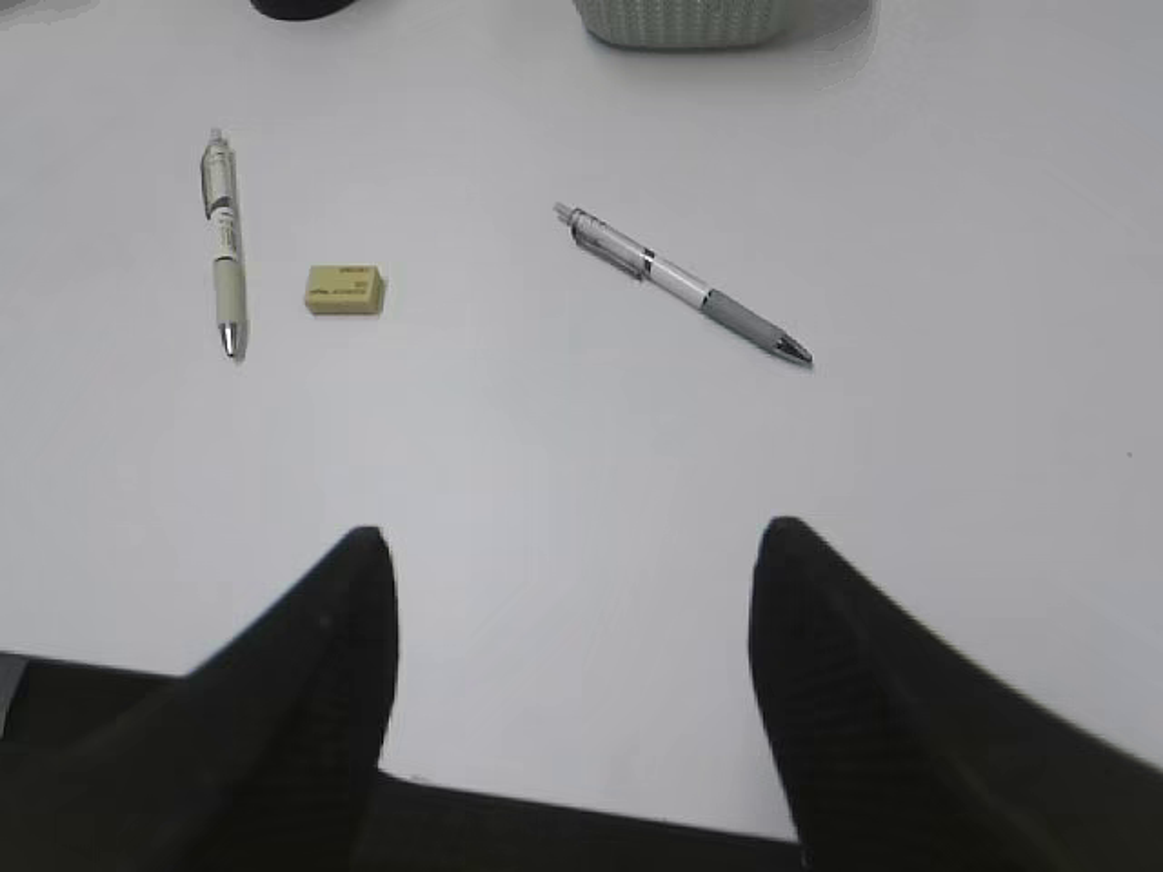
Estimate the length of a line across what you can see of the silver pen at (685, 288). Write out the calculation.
Real span: about 14.4 cm
Opposite edges: (556, 214), (811, 361)
Span in the image = sqrt((811 - 556)^2 + (361 - 214)^2) = 294 px
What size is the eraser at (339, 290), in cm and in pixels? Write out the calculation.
Real span: about 3.5 cm
Opposite edges: (308, 290), (384, 290)
Span in the image = 384 - 308 = 76 px
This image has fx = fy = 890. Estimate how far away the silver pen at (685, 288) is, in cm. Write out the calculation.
Distance = focal length * real span / span in the image = 890 * 14.4 / 294 = 43.6 cm
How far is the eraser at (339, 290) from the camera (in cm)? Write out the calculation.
Distance = focal length * real span / span in the image = 890 * 3.5 / 76 = 41.0 cm
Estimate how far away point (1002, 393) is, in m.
0.377
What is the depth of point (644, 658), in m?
0.338
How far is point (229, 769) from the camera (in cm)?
6.8
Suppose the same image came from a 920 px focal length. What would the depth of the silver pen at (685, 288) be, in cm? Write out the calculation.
Distance = focal length * real span / span in the image = 920 * 14.4 / 294 = 45.1 cm
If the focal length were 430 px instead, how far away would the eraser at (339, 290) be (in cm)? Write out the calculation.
Distance = focal length * real span / span in the image = 430 * 3.5 / 76 = 19.8 cm
